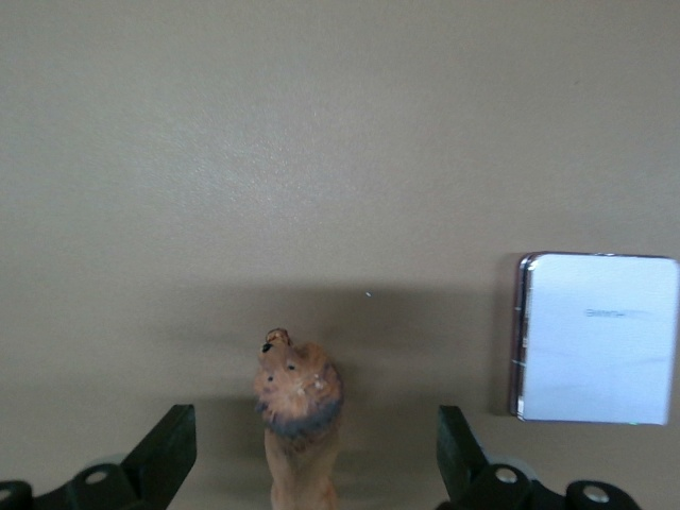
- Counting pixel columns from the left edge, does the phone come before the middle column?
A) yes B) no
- B)
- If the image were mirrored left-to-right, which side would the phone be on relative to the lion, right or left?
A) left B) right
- A)
